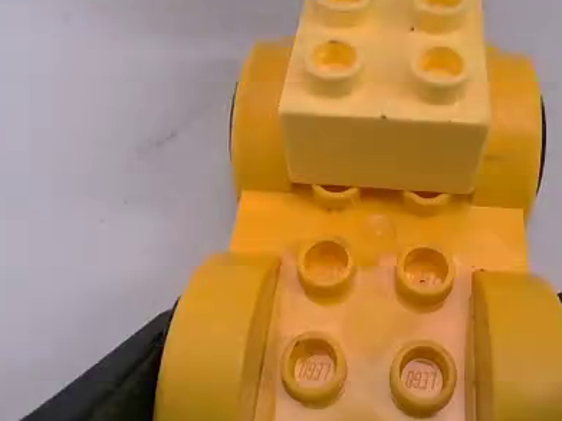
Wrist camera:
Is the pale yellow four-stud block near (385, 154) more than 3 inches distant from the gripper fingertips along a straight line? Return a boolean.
false
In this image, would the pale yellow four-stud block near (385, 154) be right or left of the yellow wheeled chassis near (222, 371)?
right
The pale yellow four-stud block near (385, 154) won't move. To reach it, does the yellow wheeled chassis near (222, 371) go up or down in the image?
up
